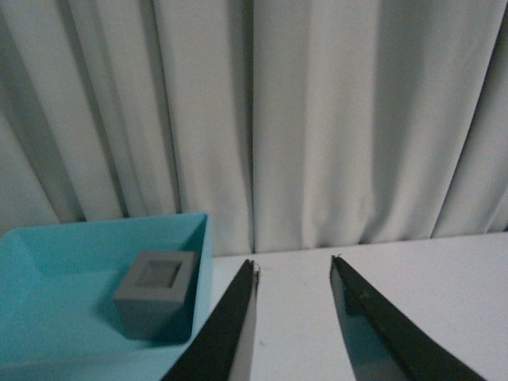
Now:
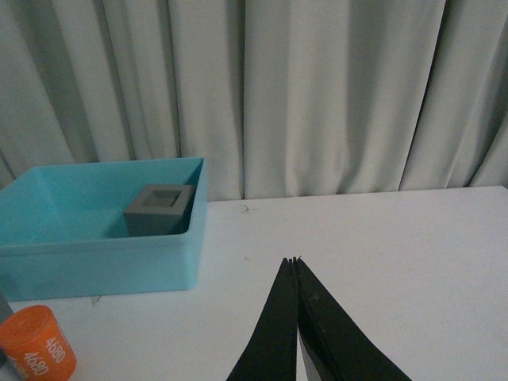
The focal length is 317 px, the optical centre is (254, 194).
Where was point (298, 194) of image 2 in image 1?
[316, 245]
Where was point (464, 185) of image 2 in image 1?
[505, 228]
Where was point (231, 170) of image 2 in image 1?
[239, 223]
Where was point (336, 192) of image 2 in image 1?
[359, 241]
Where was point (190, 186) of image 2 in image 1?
[192, 254]
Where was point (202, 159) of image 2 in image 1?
[205, 215]
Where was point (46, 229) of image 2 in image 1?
[26, 302]
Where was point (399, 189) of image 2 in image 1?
[432, 236]
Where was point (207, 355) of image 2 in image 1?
out of view
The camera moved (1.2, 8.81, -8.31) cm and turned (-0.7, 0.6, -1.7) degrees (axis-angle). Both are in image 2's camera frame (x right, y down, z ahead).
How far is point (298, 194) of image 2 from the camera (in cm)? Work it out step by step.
Match in image 1: (316, 245)
Lens distortion: small
Without the rotation = (316, 245) rotated by (0.7, -0.6, 1.7) degrees = (311, 243)
Disparity in y = 243 - 194 = 49 px
Pixels from centre = 243 - 194 = 49 px
Depth = (focal length * move down - pixels from centre * move ahead) / disparity = (317 * 8.81 - 49 * (-8.31)) / 49 = (2792.77 - (-407.19)) / 49 = 3199.96 / 49 = 65.3 cm
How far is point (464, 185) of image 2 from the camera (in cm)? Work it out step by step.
Match in image 1: (505, 228)
Lens distortion: small
Without the rotation = (505, 228) rotated by (0.7, -0.6, 1.7) degrees = (498, 231)
Disparity in y = 231 - 185 = 46 px
Pixels from centre = 231 - 194 = 37 px
Depth = (focal length * move down - pixels from centre * move ahead) / disparity = (317 * 8.81 - 37 * (-8.31)) / 46 = (2792.77 - (-307.47)) / 46 = 3100.24 / 46 = 67.4 cm
